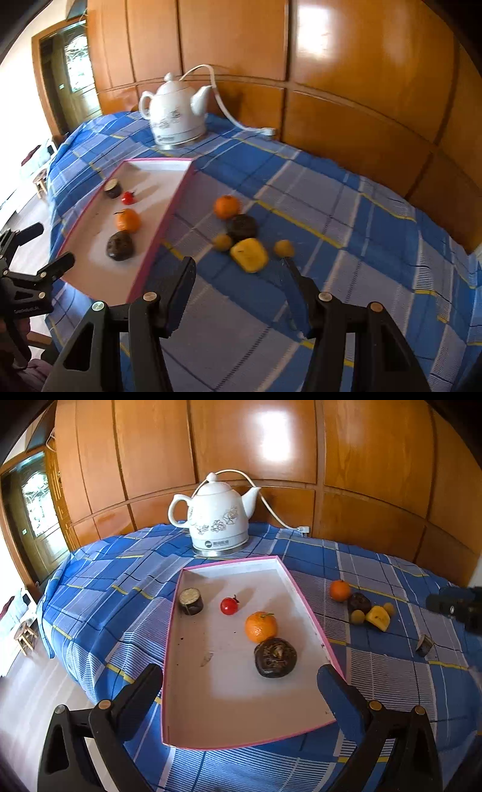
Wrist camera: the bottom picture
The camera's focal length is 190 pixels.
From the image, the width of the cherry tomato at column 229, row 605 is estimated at 0.029 m.
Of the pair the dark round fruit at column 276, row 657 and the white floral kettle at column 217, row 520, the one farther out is the white floral kettle.
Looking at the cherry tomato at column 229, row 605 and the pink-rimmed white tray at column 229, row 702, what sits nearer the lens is the pink-rimmed white tray.
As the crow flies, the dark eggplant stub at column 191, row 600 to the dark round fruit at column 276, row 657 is 0.151 m.
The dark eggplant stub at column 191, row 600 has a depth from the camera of 0.273 m.
